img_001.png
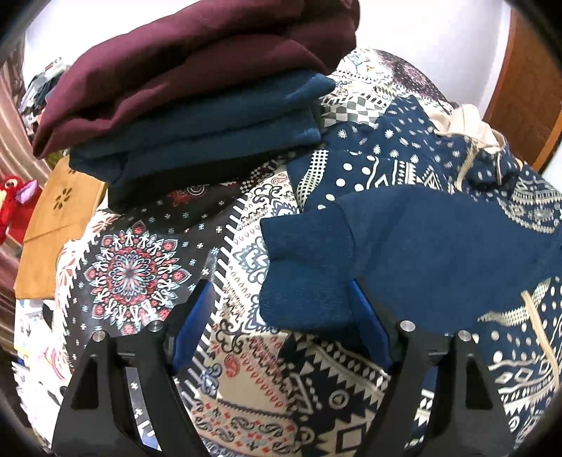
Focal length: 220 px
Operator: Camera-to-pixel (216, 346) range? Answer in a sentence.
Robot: The range from the camera to pixel (216, 346) is 13.4 cm.
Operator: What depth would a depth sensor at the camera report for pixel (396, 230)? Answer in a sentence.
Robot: Seen from the camera, pixel (396, 230) lies at a depth of 12.9 cm.
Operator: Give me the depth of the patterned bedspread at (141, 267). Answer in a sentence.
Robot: From the look of it, the patterned bedspread at (141, 267) is 15.6 cm from the camera.
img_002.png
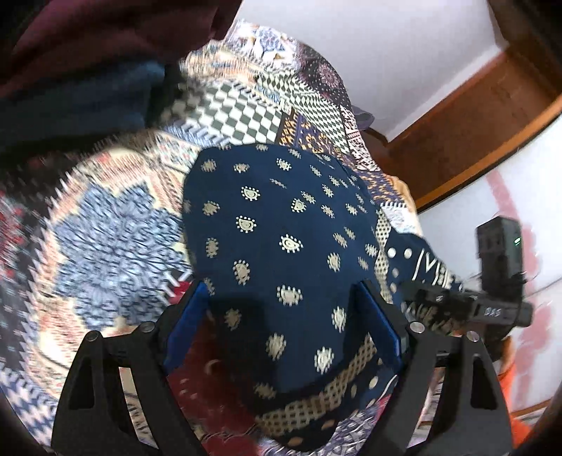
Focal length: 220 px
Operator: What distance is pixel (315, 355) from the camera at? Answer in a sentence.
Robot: The z-distance from the camera to pixel (315, 355) is 9.6 cm.
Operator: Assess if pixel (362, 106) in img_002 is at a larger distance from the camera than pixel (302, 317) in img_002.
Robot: Yes.
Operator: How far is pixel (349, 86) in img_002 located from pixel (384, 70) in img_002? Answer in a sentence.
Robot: Pixel (384, 70) in img_002 lies at a distance from pixel (349, 86) in img_002 of about 33.5 cm.
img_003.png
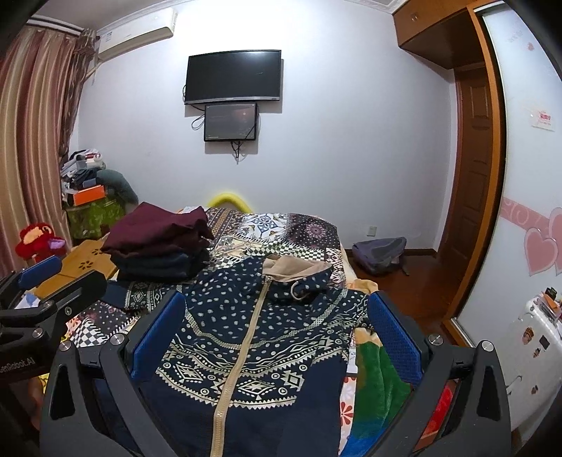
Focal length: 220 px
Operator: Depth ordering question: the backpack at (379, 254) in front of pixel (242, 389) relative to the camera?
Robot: No.
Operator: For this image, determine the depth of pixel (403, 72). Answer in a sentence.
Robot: Pixel (403, 72) appears at a camera distance of 122.6 cm.
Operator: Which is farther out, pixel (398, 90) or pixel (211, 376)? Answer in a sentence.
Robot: When pixel (398, 90) and pixel (211, 376) are compared by camera distance, the farther is pixel (398, 90).
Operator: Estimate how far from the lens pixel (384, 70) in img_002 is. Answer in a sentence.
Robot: From the lens, pixel (384, 70) in img_002 is about 121.2 cm away.
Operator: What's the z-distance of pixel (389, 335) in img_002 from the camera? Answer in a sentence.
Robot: The camera depth at pixel (389, 335) in img_002 is 7.2 cm.
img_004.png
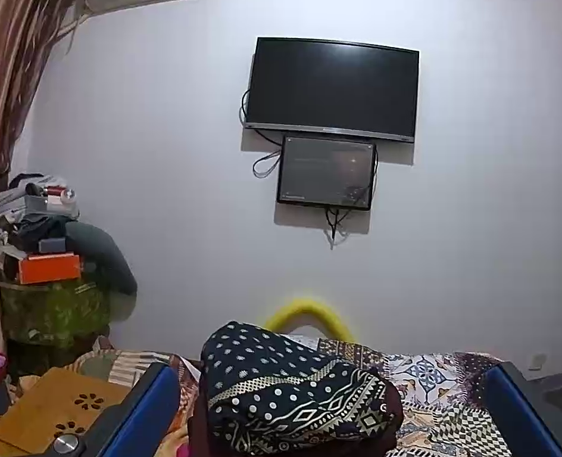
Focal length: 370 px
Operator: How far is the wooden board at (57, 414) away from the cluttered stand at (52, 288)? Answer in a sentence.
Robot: Going straight from the wooden board at (57, 414) to the cluttered stand at (52, 288) covers 74.9 cm.
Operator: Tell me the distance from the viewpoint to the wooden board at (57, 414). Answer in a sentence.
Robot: The wooden board at (57, 414) sits 66.3 cm from the camera.
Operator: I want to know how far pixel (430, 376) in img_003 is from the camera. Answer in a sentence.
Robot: Relative to the camera, pixel (430, 376) in img_003 sits at a depth of 4.6 cm.
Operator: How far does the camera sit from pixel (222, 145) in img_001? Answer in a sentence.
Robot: Pixel (222, 145) in img_001 sits 16.7 cm from the camera.
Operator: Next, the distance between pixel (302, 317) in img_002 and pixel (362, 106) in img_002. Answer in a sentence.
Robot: The vector from pixel (302, 317) in img_002 to pixel (362, 106) in img_002 has a length of 200.8 cm.
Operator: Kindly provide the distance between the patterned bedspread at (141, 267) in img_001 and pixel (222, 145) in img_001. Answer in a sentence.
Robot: Pixel (222, 145) in img_001 lies at a distance from the patterned bedspread at (141, 267) in img_001 of about 12.6 cm.
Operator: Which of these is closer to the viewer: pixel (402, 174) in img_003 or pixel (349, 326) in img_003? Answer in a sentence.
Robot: Looking at pixel (402, 174) in img_003 and pixel (349, 326) in img_003, what sits nearer the lens is pixel (349, 326) in img_003.
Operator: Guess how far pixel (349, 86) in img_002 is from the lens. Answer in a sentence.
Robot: From the lens, pixel (349, 86) in img_002 is about 139.6 cm away.
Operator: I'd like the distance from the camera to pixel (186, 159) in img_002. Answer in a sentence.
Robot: Along the camera's viewing axis, pixel (186, 159) in img_002 is 21.7 cm out.
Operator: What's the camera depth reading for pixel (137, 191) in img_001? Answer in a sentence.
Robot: Along the camera's viewing axis, pixel (137, 191) in img_001 is 19.1 cm out.
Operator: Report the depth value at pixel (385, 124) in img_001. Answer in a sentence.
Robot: The range from the camera to pixel (385, 124) in img_001 is 21.1 cm.
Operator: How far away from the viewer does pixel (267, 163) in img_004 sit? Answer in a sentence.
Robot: The estimated depth of pixel (267, 163) in img_004 from the camera is 156.5 cm.
